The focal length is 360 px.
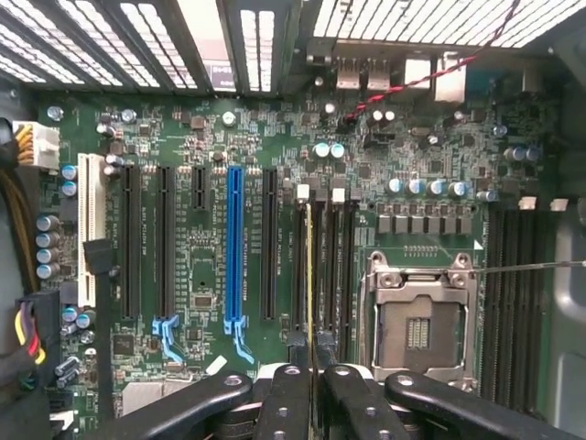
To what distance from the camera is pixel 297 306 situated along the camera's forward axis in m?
0.220

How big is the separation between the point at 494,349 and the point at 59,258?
277 millimetres

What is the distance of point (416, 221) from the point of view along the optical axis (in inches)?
8.65

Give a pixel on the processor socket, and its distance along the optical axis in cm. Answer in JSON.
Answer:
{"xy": [417, 321], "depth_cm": 22.7}

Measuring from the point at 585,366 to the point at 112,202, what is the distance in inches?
11.77

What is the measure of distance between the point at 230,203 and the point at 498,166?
171 millimetres

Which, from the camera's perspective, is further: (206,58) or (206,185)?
(206,185)

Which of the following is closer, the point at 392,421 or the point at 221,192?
the point at 392,421

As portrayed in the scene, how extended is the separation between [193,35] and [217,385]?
0.128 m

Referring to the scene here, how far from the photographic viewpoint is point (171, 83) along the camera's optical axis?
0.638 feet

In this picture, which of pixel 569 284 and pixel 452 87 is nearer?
pixel 452 87

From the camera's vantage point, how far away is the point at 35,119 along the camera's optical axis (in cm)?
20.7

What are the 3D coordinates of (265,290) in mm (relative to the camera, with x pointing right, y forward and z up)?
(-16, 213, -39)

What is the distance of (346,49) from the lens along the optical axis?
19.1 centimetres

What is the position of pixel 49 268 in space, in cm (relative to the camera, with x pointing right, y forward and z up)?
(-13.9, 20.4, -2.5)

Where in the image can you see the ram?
[309, 276]

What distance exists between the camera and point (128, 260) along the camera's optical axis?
208mm

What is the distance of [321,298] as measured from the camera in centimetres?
22.2

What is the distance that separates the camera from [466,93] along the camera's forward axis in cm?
22.5
